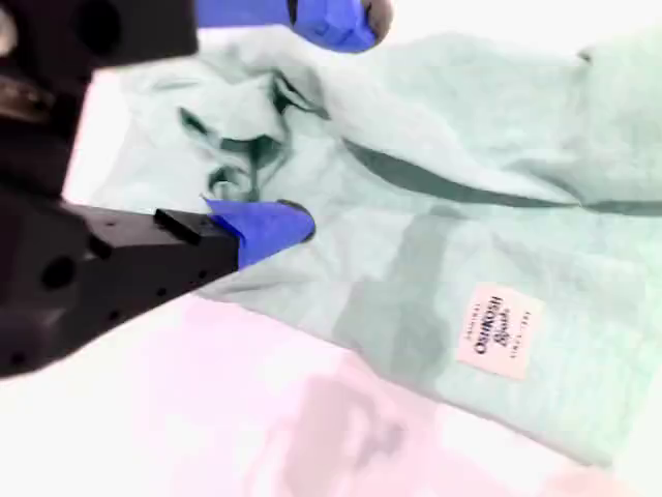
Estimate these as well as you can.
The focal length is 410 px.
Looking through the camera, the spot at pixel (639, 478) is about 10.7 cm away.
